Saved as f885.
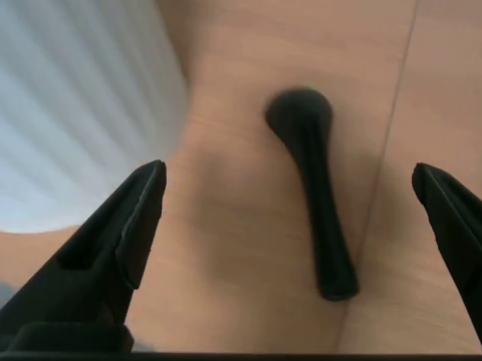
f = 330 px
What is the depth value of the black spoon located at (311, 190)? 19.1 centimeters.
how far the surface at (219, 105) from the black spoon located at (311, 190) 9.7 centimeters.
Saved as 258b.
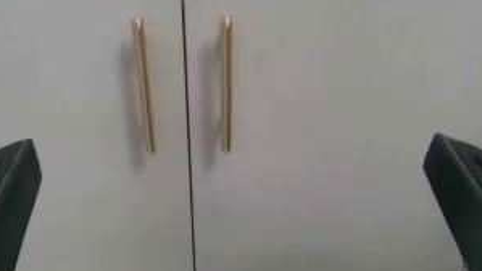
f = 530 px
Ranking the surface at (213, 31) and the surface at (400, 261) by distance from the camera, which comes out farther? The surface at (400, 261).
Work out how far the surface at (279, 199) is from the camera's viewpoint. 64.2 centimeters.
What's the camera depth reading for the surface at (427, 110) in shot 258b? 58.3 centimeters.
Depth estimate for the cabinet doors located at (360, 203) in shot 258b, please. 65.4 centimeters.
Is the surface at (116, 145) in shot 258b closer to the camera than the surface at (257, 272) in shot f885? No.
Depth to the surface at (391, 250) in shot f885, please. 17.8 centimeters.
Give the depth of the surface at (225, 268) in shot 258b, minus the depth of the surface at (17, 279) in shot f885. 50.7 centimeters.
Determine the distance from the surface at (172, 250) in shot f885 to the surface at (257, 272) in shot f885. 5.1 centimeters.
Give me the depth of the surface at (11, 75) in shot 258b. 52.0 centimeters.
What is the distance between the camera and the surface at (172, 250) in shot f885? 19.1 centimeters.
